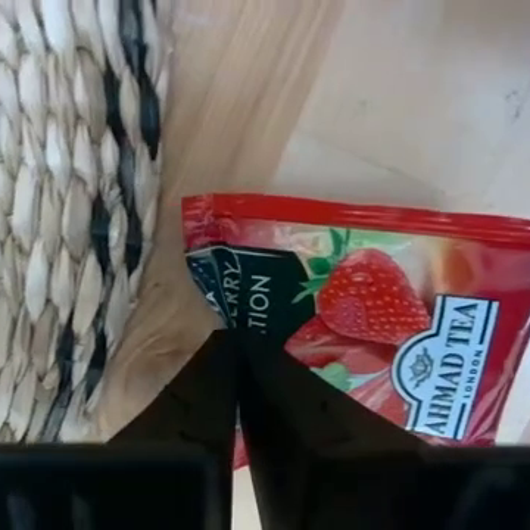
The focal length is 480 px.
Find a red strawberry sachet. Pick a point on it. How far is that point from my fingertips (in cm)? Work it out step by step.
Where the fingertips would meet: at (239, 353), depth: about 11.0 cm
Red strawberry sachet: at (393, 293), depth: about 9.6 cm
Forward = object depth - fingertip depth = 9.6 - 11.0 = -1.4 cm
Right of the fingertips: about 3.0 cm
Down from the fingertips: about -1.4 cm
Straight-line distance = sqrt(forward^2 + right^2 + down^2) = sqrt((-1.4)^2 + 3.0^2 + (-1.4)^2) = 3.6 cm
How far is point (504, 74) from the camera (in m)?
0.094
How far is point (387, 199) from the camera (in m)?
0.099
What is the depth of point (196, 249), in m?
0.096
